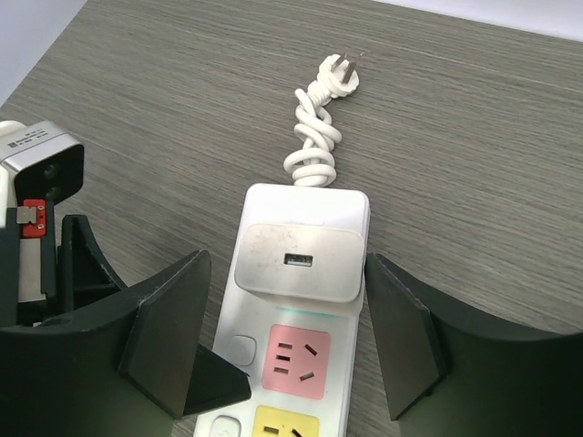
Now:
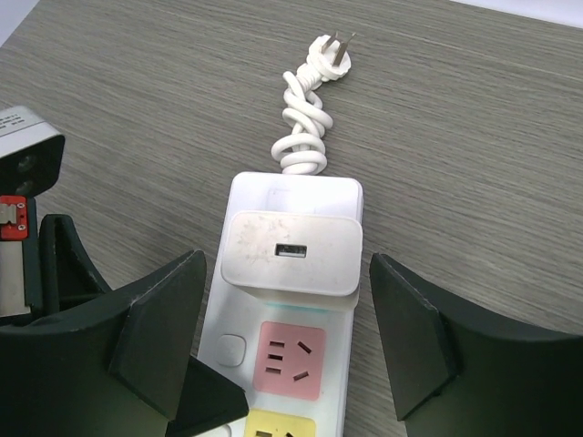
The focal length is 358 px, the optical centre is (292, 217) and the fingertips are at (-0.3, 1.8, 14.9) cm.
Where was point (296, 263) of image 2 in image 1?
[303, 271]
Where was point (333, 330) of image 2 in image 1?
[338, 334]
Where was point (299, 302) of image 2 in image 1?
[305, 307]
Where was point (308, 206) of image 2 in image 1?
[316, 218]
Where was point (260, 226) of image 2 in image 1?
[270, 236]
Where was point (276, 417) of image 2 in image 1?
[283, 414]
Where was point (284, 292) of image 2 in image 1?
[292, 298]
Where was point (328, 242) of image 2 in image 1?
[333, 253]
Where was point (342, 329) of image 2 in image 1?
[346, 333]
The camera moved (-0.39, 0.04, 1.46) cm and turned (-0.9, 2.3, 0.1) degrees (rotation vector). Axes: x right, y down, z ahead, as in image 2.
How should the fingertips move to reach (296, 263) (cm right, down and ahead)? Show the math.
Same point in image 1: (303, 271)
Lens distortion: small
With the camera's turn undone = (303, 271) rotated by (0.9, -2.3, -0.1) degrees = (289, 265)
Shift in x = 289 - 296 = -7 px, too small to triangulate
Estimated depth ≈ 13.5 cm
Right of the camera = (x - centre x) · depth / focal length = (296 - 292) · 13.5 / 358 = 0.2 cm
Down from the camera = (y - centre y) · depth / focal length = (263 - 217) · 13.5 / 358 = 1.7 cm
From the fingertips = (right, down, depth) - fingertips = (0.2, 1.7, 13.5) - (-0.3, 1.8, 14.9) = (0.5, -0.1, -1.4) cm
If I closed now, would that point be between the fingertips? maybe
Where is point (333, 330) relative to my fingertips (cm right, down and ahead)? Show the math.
Same point in image 1: (338, 334)
Lens distortion: small
With the camera's turn undone = (338, 334) rotated by (0.9, -2.3, -0.1) degrees = (323, 327)
Shift in x = 323 - 333 = -10 px
Pixels from centre = 323 - 292 = 31 px
Depth = (focal length · move right - pixels from centre · move ahead) / shift = (358 · (-0.39) - 31 · 1.46) / (-10) = (-139.62 - 45.26) / (-10) = -184.88 / (-10) = 18.5 cm
Right of the camera = (x - centre x) · depth / focal length = (333 - 292) · 18.5 / 358 = 2.1 cm
Down from the camera = (y - centre y) · depth / focal length = (330 - 217) · 18.5 / 358 = 5.8 cm
From the fingertips = (right, down, depth) - fingertips = (2.1, 5.8, 18.5) - (-0.3, 1.8, 14.9) = (2.4, 4.0, 3.6) cm
If I closed now, would that point be between the fingertips? no
